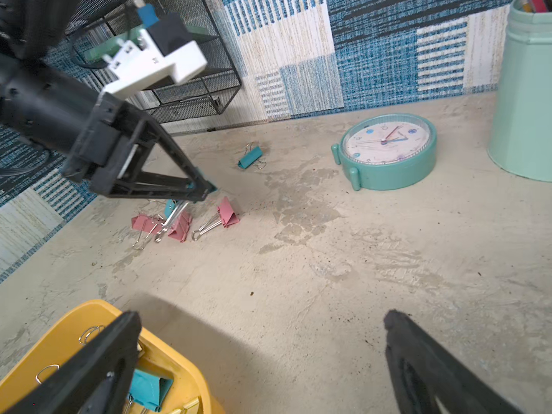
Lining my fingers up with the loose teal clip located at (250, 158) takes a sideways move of 26 millimeters left.
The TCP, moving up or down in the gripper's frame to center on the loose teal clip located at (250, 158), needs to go 107 millimeters down.
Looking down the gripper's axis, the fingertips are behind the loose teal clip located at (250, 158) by 426 millimeters.
